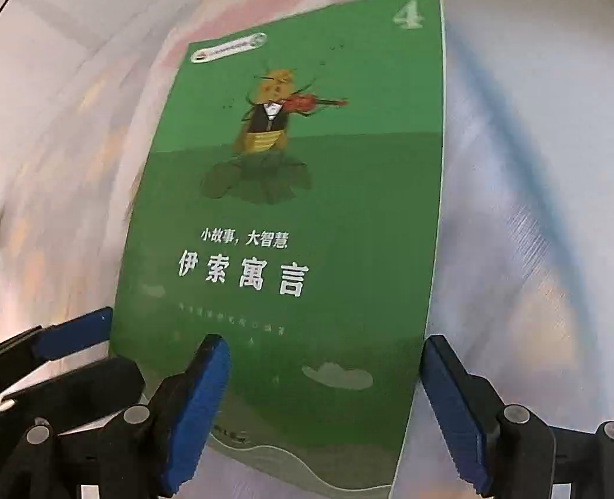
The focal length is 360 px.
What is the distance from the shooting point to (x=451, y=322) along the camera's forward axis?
0.397 ft

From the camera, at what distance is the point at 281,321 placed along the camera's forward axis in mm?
141

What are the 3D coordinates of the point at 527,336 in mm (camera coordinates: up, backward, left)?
(-31, -108, -77)

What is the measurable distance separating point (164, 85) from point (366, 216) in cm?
20.6

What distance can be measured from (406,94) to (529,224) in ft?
0.240

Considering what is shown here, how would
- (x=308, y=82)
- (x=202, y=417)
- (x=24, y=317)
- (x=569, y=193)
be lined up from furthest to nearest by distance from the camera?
(x=24, y=317)
(x=308, y=82)
(x=569, y=193)
(x=202, y=417)

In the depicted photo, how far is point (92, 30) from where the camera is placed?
36.1 centimetres

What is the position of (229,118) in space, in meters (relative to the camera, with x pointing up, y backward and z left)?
(0.069, -0.182, 0.042)

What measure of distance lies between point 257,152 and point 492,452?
15.1 centimetres

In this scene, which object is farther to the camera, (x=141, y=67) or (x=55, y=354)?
(x=141, y=67)

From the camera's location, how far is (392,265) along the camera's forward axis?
0.126 m

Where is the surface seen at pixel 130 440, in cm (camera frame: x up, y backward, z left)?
(-4.3, -6.6, 4.0)

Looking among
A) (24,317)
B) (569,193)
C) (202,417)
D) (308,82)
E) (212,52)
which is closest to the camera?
(202,417)

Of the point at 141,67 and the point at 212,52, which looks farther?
the point at 141,67

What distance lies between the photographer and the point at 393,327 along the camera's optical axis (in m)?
0.121

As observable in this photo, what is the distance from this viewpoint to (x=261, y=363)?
0.141m

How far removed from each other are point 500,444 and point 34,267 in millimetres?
383

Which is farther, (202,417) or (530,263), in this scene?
(530,263)

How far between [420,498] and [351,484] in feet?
0.088

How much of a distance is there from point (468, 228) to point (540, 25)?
0.120 m

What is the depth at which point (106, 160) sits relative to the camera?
0.257 metres

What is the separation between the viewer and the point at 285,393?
5.27 inches

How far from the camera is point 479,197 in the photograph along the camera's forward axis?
4.99 inches
